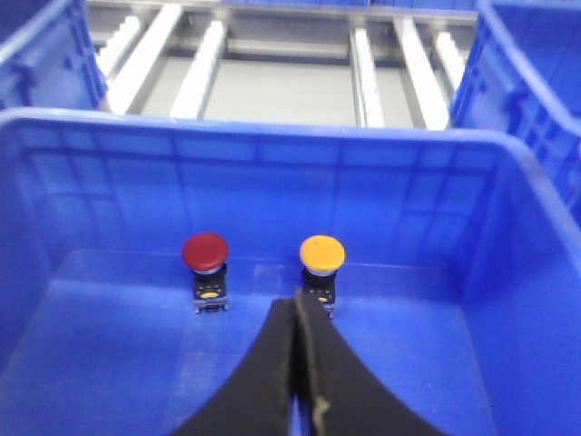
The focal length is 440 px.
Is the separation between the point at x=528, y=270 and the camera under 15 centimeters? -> nope
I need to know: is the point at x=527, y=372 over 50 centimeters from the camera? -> nope
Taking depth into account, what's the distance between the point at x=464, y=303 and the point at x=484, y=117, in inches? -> 9.0 inches
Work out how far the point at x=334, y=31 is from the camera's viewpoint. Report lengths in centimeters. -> 87.8 centimeters
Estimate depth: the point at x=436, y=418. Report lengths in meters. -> 0.343 meters
